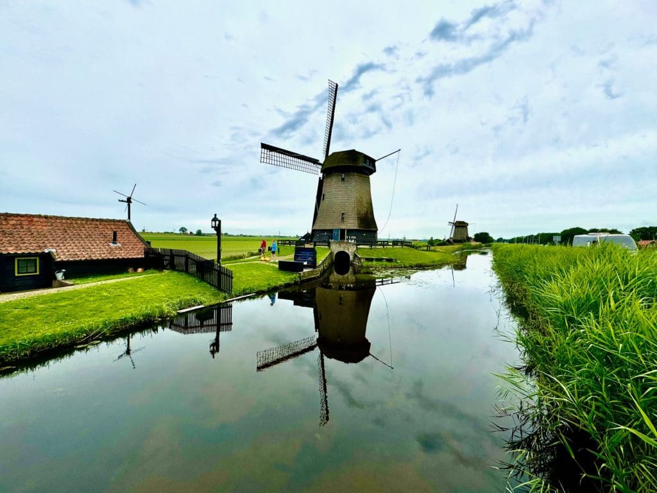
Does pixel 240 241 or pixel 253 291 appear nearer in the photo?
pixel 253 291

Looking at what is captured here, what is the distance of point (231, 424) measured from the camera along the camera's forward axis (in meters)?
4.91

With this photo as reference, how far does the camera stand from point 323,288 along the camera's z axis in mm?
17891

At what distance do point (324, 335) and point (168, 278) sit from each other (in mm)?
9896

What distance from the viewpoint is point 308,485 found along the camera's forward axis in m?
3.70

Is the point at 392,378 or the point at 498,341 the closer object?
the point at 392,378

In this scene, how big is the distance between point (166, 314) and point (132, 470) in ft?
24.6

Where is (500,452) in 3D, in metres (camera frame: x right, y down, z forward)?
(3.01, 3.61, 4.39)

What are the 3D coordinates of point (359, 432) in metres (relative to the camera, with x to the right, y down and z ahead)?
(0.60, 3.58, 4.83)

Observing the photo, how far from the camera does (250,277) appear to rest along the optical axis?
17.1 m

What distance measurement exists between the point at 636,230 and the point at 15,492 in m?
70.4

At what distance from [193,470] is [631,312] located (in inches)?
272

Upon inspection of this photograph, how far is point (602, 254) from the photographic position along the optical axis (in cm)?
804

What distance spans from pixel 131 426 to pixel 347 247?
21607 mm

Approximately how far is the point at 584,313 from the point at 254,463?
6.81 meters

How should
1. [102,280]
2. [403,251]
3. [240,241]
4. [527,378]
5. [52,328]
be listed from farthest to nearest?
[240,241], [403,251], [102,280], [52,328], [527,378]

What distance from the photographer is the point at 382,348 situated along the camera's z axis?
8.45 meters

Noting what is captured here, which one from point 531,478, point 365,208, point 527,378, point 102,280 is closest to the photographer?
point 531,478

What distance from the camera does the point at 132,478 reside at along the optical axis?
148 inches

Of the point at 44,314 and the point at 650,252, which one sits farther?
the point at 44,314

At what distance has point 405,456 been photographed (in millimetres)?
4289

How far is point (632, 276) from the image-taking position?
5.63 m

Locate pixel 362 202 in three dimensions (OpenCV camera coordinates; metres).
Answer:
(3.85, -5.02, 28.59)
